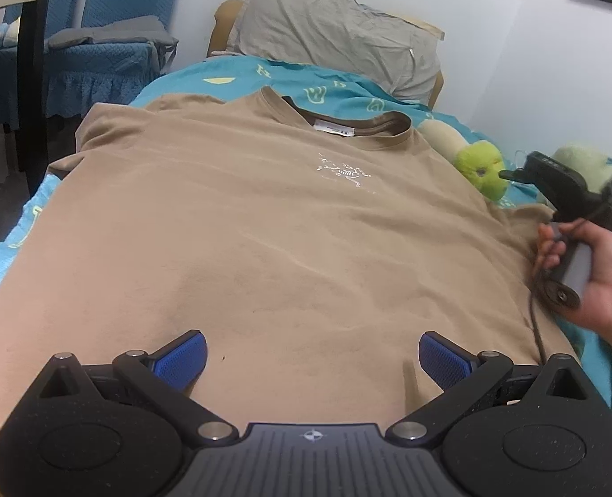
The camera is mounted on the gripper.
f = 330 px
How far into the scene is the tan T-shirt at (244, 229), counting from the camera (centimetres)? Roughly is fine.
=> 23
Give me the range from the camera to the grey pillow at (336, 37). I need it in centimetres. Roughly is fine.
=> 85
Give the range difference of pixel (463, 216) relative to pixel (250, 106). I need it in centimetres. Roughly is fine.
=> -8
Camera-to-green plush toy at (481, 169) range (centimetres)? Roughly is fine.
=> 48
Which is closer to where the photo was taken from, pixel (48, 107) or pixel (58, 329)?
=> pixel (58, 329)
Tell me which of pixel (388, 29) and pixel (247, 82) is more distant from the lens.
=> pixel (388, 29)
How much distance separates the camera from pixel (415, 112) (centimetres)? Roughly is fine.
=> 85
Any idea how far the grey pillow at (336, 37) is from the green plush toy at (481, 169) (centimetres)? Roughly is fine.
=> 65
